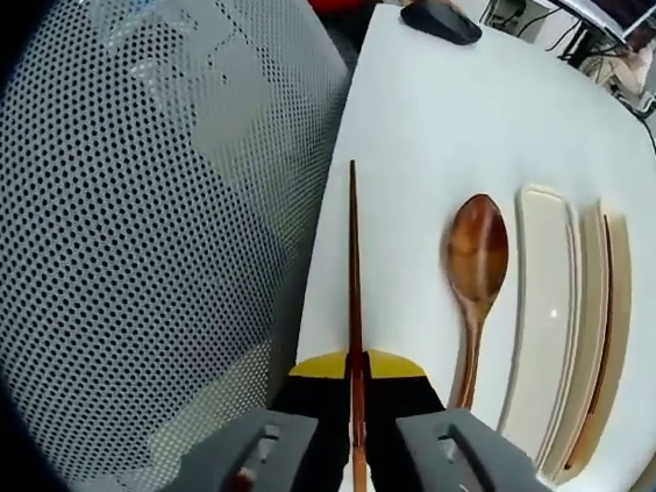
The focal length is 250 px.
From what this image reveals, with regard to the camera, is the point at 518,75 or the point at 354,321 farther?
the point at 518,75

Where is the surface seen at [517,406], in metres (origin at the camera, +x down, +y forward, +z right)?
(0.105, 0.096, 0.117)

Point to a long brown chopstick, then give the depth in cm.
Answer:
(354, 308), 12.5 cm

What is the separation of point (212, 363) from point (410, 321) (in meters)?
0.11

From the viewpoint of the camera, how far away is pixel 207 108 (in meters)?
0.09

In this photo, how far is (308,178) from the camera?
0.16m

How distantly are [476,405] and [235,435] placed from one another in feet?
0.43

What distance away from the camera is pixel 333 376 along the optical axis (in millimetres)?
84

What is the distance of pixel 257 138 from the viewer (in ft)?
0.38

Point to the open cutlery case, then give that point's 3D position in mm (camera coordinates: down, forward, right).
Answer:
(549, 320), at (50, 106, 142)

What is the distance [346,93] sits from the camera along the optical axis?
181 millimetres

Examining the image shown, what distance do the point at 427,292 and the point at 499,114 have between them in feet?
0.54

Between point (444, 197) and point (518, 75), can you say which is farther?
point (518, 75)

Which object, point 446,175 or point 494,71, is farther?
point 494,71

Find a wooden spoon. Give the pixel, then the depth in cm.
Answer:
(477, 262), 11.3 cm

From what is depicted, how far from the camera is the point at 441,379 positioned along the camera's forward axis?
112 millimetres

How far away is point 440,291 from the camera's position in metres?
0.12

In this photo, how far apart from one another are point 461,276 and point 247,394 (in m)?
0.14

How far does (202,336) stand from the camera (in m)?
0.10

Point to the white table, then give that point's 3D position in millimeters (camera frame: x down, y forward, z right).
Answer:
(433, 122), at (-90, 152, 75)

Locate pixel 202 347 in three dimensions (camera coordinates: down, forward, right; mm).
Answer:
(49, 102, -62)
